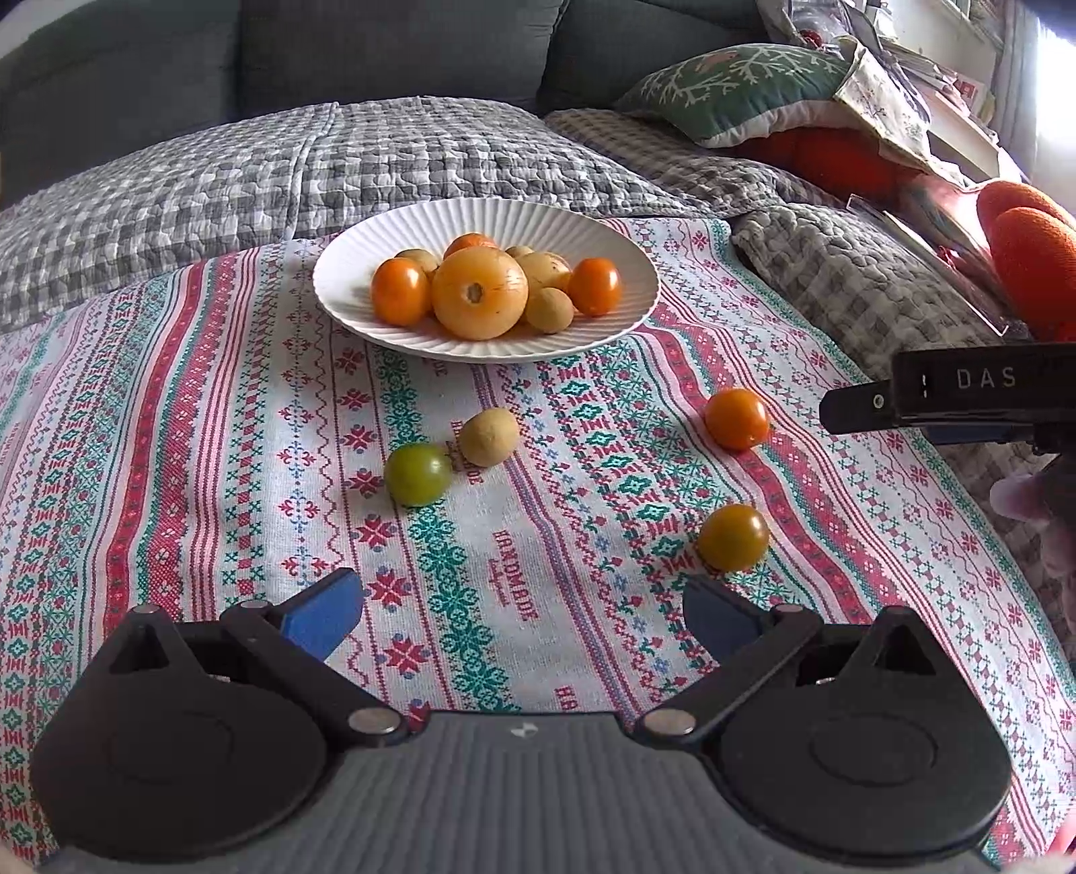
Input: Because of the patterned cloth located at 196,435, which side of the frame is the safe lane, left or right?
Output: right
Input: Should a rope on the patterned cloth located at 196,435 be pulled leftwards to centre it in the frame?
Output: no
